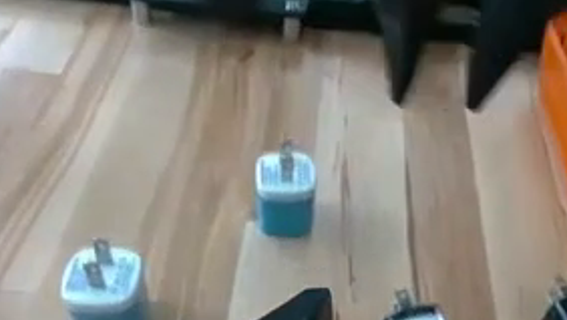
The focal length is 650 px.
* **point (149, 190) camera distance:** 378 mm
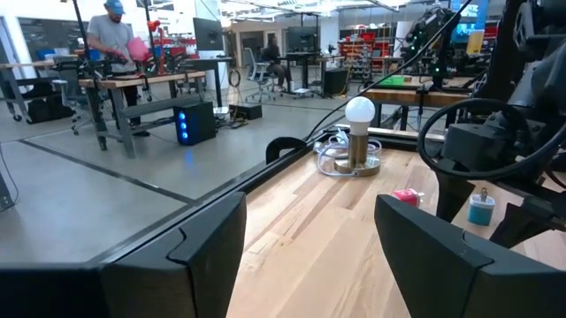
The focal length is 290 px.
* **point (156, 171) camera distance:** 2563 mm
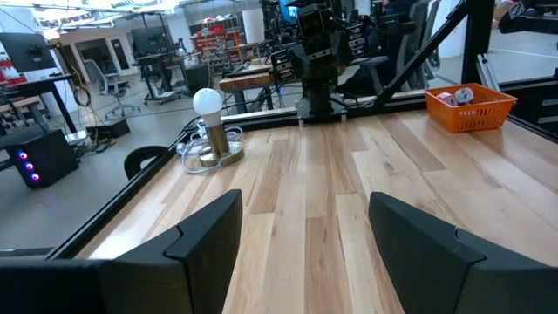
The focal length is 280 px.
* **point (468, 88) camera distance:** 578 mm
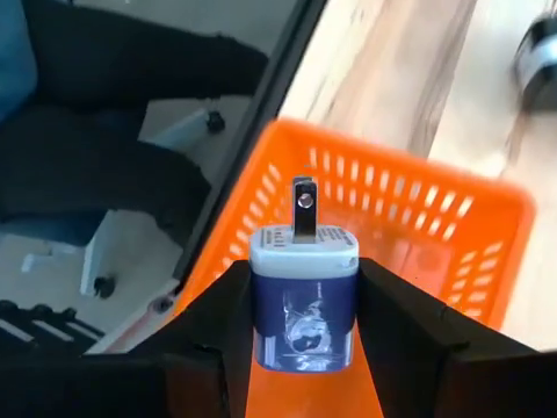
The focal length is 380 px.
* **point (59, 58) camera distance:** 616 mm
